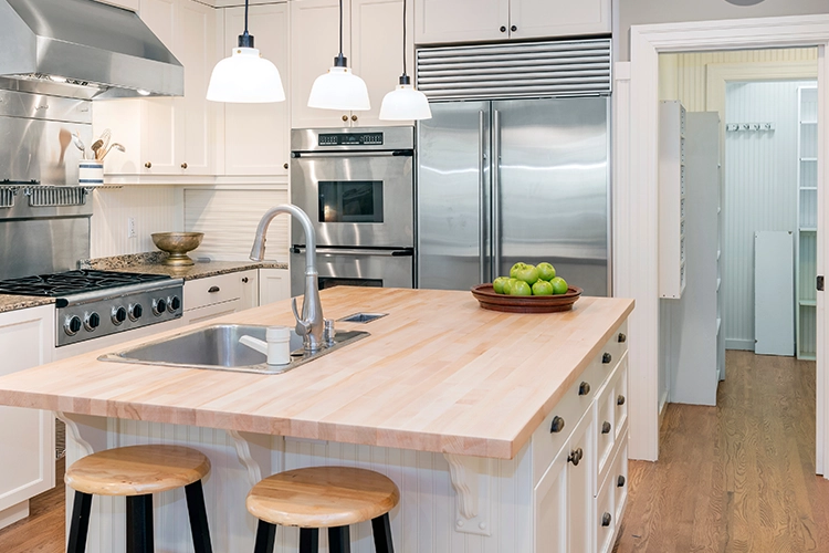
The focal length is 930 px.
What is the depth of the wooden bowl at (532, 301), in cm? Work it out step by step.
Opposite edges: (471, 293), (580, 296)
True size ≈ 37.7 cm
Apparent size = √((580 − 471)² + (296 − 293)²) = 109 px
Distance from the camera = focal length × true size / apparent size = 930 × 37.7 / 109 = 321.7 cm
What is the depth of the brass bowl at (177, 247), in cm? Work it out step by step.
Opposite edges: (151, 236), (203, 236)
True size ≈ 29.1 cm
Apparent size = 203 − 151 = 52 px
Distance from the camera = focal length × true size / apparent size = 930 × 29.1 / 52 = 520.4 cm
